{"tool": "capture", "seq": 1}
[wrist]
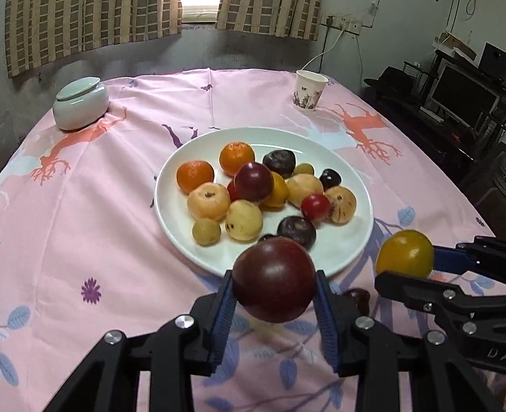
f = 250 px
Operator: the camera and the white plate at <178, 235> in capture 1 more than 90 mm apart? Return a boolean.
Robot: True
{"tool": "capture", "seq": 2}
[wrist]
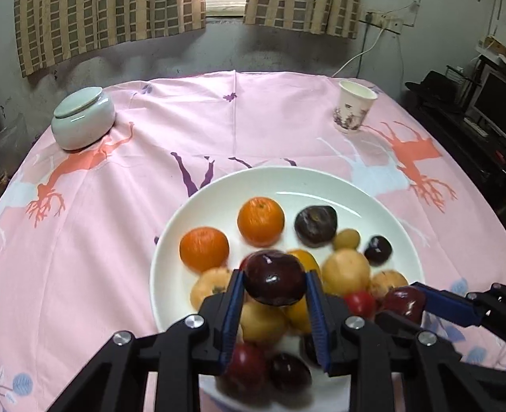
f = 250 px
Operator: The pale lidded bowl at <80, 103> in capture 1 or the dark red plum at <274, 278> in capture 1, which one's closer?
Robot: The dark red plum
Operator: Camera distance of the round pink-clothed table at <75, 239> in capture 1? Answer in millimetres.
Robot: About 231 mm
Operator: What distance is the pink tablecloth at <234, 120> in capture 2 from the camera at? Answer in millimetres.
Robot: About 415 mm
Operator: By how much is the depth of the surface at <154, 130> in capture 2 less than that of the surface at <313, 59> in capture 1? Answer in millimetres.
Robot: 678 mm
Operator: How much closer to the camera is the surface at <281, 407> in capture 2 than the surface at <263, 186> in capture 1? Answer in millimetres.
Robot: 113 mm
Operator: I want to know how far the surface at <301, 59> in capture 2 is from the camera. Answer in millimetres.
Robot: About 960 mm
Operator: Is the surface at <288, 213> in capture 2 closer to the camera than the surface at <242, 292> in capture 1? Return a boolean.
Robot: False
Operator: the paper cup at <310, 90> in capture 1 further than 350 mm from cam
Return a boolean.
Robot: True
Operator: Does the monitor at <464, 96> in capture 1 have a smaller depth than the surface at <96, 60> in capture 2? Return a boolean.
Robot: False
